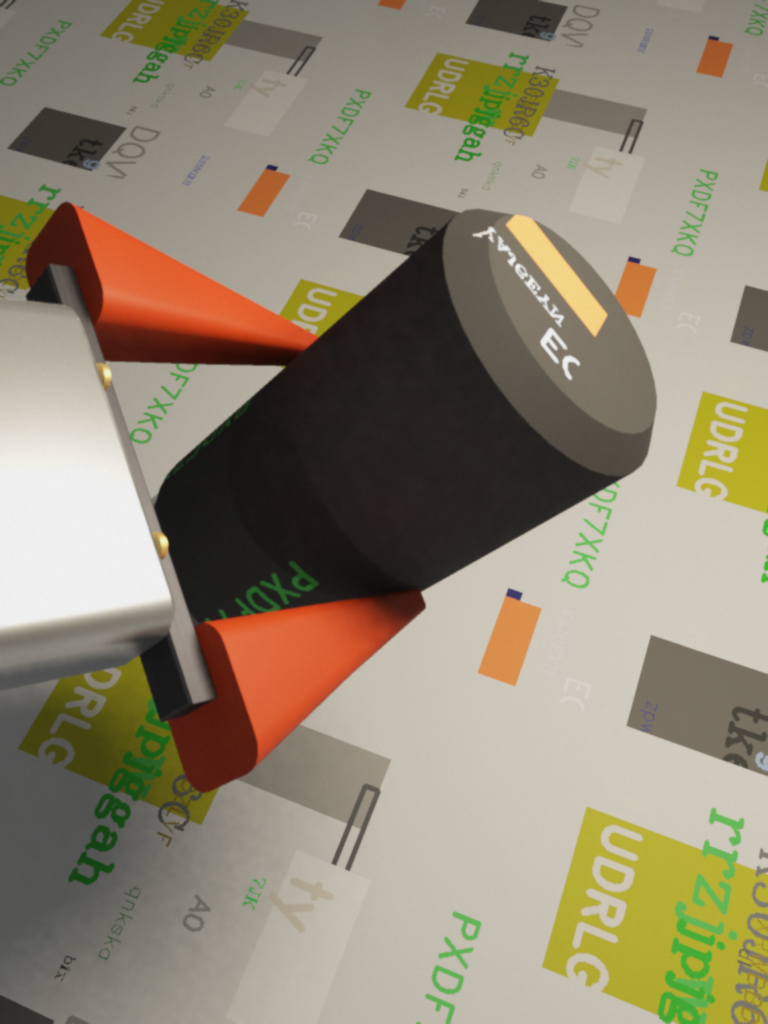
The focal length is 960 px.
Of pixel (39, 174) and the jar at (416, 429), nearest the camera position is the jar at (416, 429).
In the real scene, the jar at (416, 429) and pixel (479, 189) are separated by 38.2 centimeters, point to point.
In the depth comparison of pixel (592, 841) and pixel (520, 478), the closer one is pixel (520, 478).
Measured from the camera, the farther of pixel (479, 189) and pixel (157, 538) is pixel (479, 189).
Pixel (426, 393) has a depth from the camera of 17.7 centimeters.
Seen from the camera, pixel (104, 475) lies at a depth of 16.2 centimeters.
